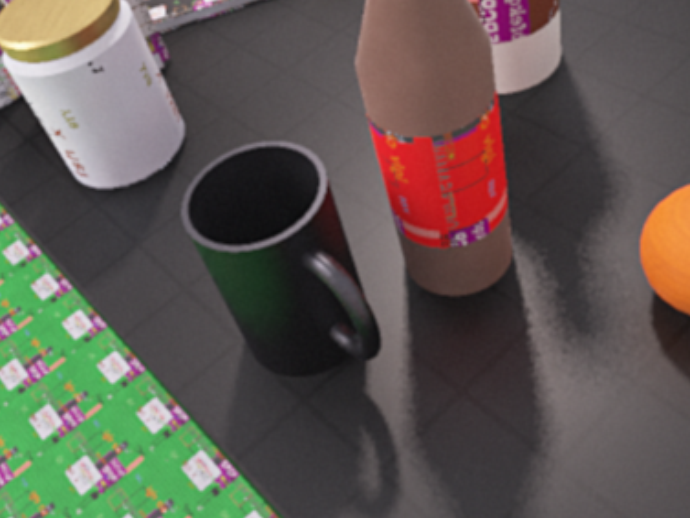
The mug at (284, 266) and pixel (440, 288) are 11.0 cm apart.
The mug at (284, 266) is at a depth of 36.6 cm.
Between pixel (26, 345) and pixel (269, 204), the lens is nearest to pixel (269, 204).
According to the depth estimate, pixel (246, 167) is 40.5 cm from the camera.
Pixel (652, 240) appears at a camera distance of 38.6 cm.
